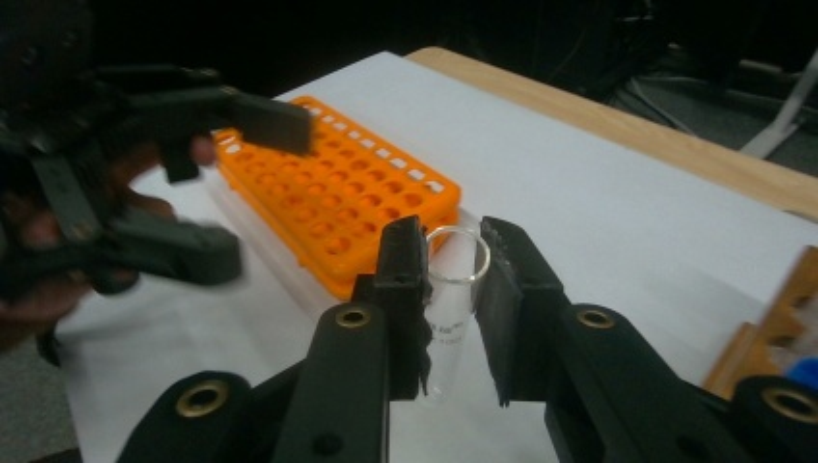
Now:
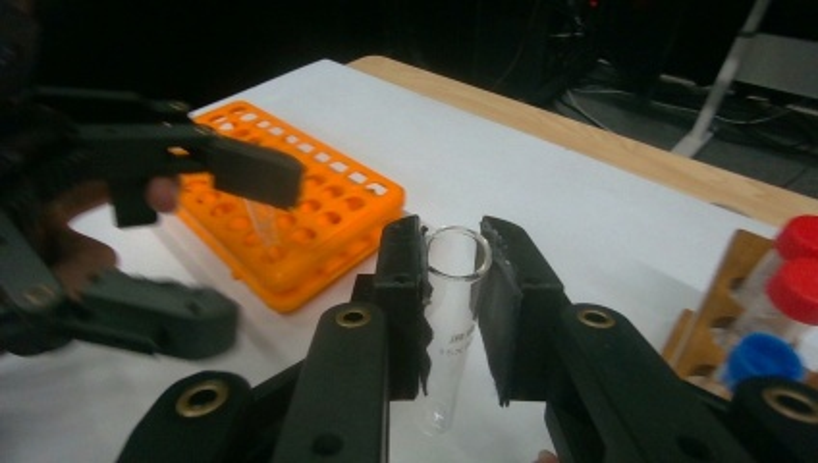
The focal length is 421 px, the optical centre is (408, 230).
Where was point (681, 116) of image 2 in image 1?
[763, 107]
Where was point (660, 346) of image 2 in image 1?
[713, 357]
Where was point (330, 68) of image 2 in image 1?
[389, 60]
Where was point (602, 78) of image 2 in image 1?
[672, 64]
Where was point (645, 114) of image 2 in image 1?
[718, 105]
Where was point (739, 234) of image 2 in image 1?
[809, 251]
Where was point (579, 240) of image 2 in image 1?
[635, 244]
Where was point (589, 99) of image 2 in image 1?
[655, 87]
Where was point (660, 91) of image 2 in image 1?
[739, 79]
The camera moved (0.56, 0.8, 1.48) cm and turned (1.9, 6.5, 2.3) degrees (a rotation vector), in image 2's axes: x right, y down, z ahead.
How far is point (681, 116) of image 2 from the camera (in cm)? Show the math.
Same point in image 1: (763, 107)
Lens distortion: small
Corrected for the turn = (763, 107) rotated by (-1.9, -6.5, -2.3) degrees = (681, 119)
Shift in y = 119 - 116 = 3 px, too small to triangulate
Depth by eye: about 167.5 cm
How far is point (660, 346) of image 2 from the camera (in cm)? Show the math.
Same point in image 1: (713, 357)
Lens distortion: small
Corrected for the turn = (713, 357) rotated by (-1.9, -6.5, -2.3) degrees = (653, 352)
Shift in x = 653 - 660 = -7 px, too small to triangulate
Depth by eye: about 26.4 cm
